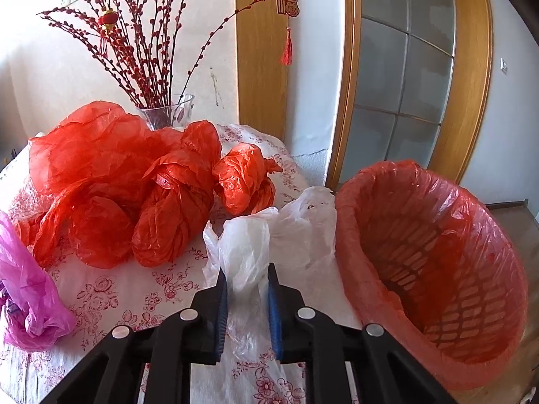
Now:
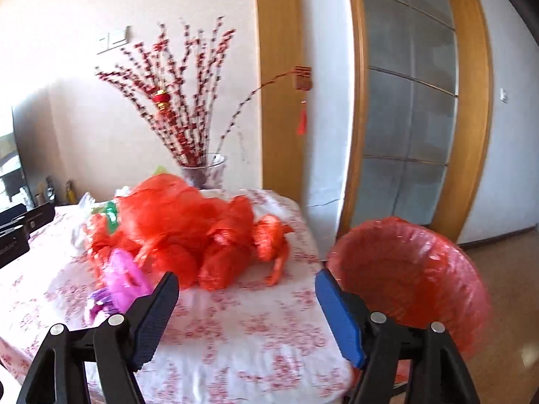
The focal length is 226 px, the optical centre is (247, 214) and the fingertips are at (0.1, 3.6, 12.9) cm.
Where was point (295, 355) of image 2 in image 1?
[293, 378]
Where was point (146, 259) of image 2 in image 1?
[59, 223]
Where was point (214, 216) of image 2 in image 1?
[163, 153]
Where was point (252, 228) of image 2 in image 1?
[215, 164]
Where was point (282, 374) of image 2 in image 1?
out of view
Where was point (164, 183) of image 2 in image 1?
[93, 113]
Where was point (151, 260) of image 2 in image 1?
[66, 224]
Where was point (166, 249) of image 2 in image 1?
[86, 204]
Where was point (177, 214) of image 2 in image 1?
[108, 152]
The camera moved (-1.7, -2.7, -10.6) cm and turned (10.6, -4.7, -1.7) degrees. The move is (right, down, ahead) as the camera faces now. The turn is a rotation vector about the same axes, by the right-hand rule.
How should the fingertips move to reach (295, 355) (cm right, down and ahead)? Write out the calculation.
Match in image 1: (293, 378)
Lens distortion: noticeable, but triangulation still works here
Without the rotation = (293, 378) rotated by (-10.6, 4.7, 1.7) degrees = (316, 460)
Disparity in y = 460 - 355 = 105 px
Pixels from centre = 460 - 214 = 246 px
Depth = (focal length * move down - pixels from centre * move ahead) / disparity = (226 * (-2.7) - 246 * (-10.6)) / 105 = (-610.2 - (-2607.6)) / 105 = 1997.4 / 105 = 19.0 cm
Right of the camera: about 4.8 cm
Down from the camera: about 14.0 cm
Offset = (right, down, depth) - fingertips = (4.8, 14.0, 19.0) - (0.1, 3.6, 12.9) = (4.7, 10.4, 6.1) cm
Would the fingertips close on that exact spot? no
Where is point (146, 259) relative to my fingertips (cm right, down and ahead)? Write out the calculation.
Match in image 1: (59, 223)
Lens distortion: too large to triangulate
Estimated depth: about 24.2 cm
Right of the camera: about -11.8 cm
Down from the camera: about 5.3 cm
Offset = (right, down, depth) - fingertips = (-11.8, 5.3, 24.2) - (0.1, 3.6, 12.9) = (-11.9, 1.7, 11.3) cm
Would the fingertips close on that exact spot? no
